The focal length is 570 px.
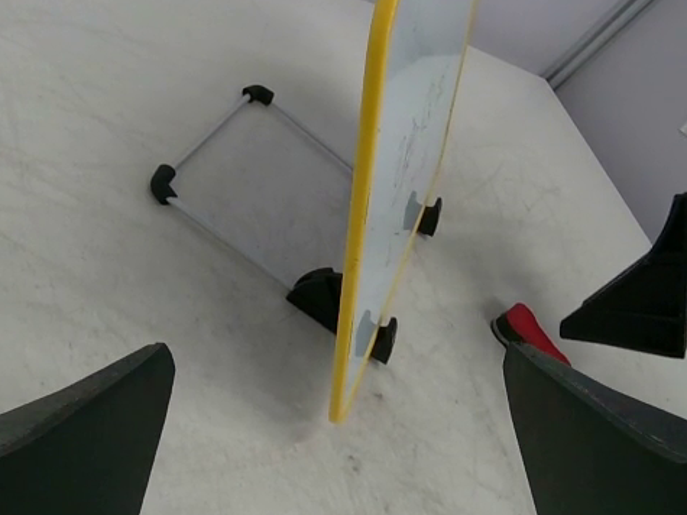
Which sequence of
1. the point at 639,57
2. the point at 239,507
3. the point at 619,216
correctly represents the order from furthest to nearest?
the point at 639,57 > the point at 619,216 > the point at 239,507

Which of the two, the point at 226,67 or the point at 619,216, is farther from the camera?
the point at 619,216

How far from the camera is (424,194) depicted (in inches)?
15.99

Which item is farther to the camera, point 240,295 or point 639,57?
point 639,57

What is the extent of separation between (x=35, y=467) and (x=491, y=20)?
0.86 meters

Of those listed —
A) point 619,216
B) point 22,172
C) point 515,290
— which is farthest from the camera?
point 619,216

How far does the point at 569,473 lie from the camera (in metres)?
0.11

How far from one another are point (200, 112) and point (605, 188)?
24.82 inches

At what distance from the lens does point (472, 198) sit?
0.56 m

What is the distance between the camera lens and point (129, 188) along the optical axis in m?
0.32

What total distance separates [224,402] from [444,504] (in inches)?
5.69

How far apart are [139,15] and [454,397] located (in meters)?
0.35

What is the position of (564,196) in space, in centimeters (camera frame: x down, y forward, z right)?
(-7.5, 70.3, 27.3)

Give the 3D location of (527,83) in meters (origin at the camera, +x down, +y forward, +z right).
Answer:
(-0.265, 0.878, 0.280)

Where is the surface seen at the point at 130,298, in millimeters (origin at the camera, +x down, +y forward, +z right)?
(21, 283, -107)

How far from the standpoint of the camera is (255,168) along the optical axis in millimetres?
395

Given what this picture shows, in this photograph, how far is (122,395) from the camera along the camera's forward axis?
0.12 m

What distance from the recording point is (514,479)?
0.37 meters

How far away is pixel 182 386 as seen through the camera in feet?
0.89

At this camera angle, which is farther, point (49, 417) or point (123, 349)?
point (123, 349)

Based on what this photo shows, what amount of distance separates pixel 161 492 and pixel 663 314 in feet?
1.02

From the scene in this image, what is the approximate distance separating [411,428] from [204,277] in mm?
153

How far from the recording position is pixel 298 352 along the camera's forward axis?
12.78 inches
